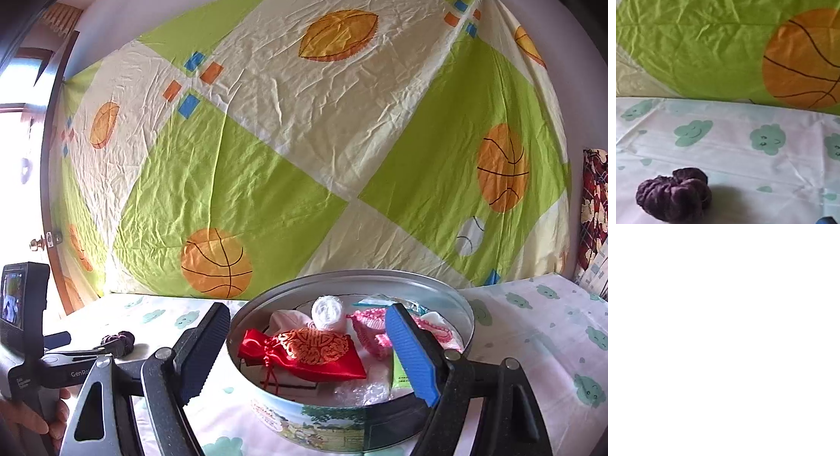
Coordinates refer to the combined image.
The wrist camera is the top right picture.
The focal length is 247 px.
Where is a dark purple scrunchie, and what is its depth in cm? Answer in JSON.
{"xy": [674, 193], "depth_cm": 18.2}
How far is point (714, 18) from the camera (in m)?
0.27
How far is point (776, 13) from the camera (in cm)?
24.8
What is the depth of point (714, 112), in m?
0.36
